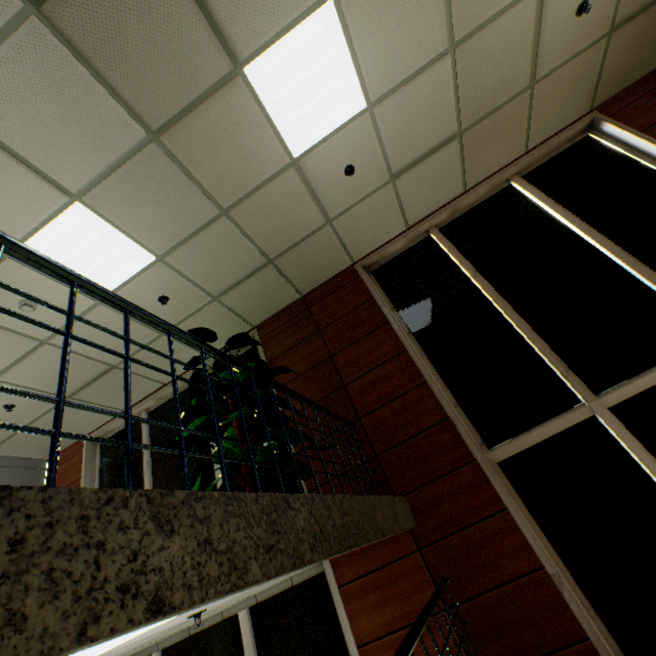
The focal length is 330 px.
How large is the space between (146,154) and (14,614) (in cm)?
359

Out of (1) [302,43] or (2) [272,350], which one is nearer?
(1) [302,43]

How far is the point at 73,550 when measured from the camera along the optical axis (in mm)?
703

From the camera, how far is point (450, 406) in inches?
150

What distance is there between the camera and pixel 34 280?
145 inches

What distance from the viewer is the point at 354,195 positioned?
14.3 feet

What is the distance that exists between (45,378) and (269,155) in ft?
15.0

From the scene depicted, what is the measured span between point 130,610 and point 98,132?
359 cm

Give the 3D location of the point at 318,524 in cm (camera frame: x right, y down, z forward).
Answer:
(-5, 100, 167)

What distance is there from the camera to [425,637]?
3074 millimetres

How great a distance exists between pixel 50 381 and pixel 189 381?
187 inches

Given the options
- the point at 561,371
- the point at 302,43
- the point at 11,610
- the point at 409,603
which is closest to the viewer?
the point at 11,610

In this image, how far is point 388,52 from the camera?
128 inches

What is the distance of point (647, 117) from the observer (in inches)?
171

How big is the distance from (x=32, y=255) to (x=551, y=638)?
441 centimetres

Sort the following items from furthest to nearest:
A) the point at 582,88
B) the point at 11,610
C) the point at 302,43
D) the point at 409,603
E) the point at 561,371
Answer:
the point at 582,88 > the point at 561,371 > the point at 409,603 > the point at 302,43 > the point at 11,610

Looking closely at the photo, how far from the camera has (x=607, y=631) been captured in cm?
274

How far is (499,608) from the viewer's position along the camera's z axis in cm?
295

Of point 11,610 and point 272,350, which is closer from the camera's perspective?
point 11,610

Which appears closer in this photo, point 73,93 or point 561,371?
point 73,93

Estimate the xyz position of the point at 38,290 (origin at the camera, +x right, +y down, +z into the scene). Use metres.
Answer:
(-3.35, -0.43, 3.79)

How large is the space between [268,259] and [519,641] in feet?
15.8

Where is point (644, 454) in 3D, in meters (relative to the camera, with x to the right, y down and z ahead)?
(2.97, 1.19, 3.08)
